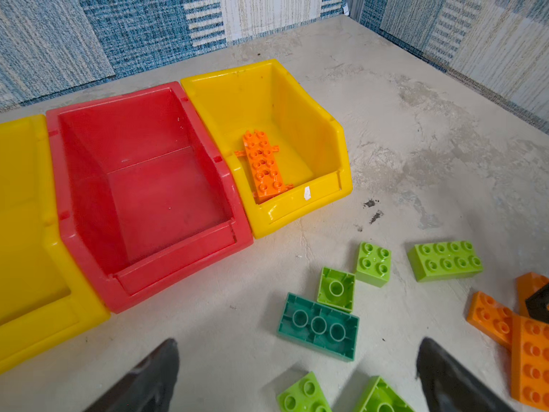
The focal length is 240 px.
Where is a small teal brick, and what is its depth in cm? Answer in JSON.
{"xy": [316, 326], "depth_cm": 20.7}
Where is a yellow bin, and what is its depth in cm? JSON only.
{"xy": [251, 97], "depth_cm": 31.4}
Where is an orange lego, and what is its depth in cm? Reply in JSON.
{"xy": [536, 359], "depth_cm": 20.7}
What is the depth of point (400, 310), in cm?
23.6
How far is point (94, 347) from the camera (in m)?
0.198
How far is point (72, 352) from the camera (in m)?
0.195
